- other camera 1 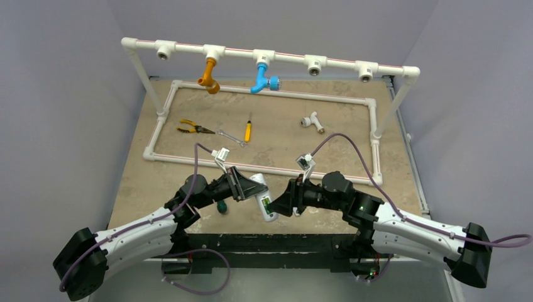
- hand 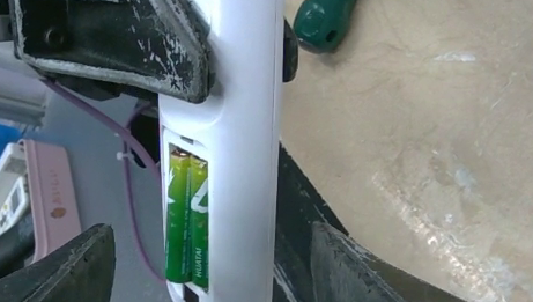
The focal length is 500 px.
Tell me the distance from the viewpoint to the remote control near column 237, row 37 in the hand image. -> Close to 0.124 meters.
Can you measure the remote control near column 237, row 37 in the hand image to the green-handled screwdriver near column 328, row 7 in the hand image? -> Best guess: 0.222 meters.
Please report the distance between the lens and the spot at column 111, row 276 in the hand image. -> Looks like 0.137 meters.
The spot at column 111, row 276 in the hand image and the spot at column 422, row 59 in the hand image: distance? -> About 0.234 meters, straight-line.
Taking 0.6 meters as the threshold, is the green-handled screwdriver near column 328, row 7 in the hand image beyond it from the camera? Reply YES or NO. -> NO
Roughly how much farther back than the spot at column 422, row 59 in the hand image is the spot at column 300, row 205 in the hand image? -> 0.050 meters.
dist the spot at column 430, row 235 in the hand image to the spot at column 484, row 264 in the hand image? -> I'd say 0.031 meters.
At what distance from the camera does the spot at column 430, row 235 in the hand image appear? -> Around 0.284 meters.
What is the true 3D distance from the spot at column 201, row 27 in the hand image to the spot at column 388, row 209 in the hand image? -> 0.211 meters
